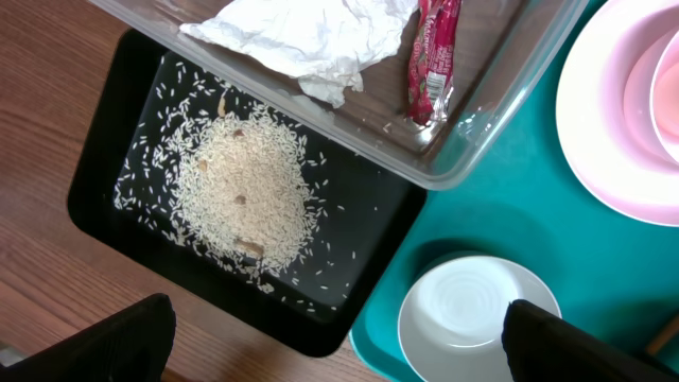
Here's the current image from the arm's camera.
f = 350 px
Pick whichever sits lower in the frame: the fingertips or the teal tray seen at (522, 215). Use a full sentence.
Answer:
In the frame, the fingertips appear lower than the teal tray seen at (522, 215).
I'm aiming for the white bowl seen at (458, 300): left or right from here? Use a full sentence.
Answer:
Relative to the end effector, the white bowl seen at (458, 300) falls on the right.
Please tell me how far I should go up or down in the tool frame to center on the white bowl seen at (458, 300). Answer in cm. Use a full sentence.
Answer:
The TCP, moving up or down in the end effector's frame to center on the white bowl seen at (458, 300), needs to go 15.1 cm down.
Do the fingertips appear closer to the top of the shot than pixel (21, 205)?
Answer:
No.
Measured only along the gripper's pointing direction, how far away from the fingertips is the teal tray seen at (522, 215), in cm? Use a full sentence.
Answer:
Counting only the direction the gripper points, the teal tray seen at (522, 215) is ahead of the jaw tips by 18.0 cm.
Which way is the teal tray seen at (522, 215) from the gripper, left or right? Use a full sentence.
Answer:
To bring the tool in line with the teal tray seen at (522, 215), nudge it right.
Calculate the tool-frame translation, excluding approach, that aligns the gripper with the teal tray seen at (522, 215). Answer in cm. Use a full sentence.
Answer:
To center the teal tray seen at (522, 215) on the tool axis, the gripper moves 15.2 cm right and 7.6 cm down.
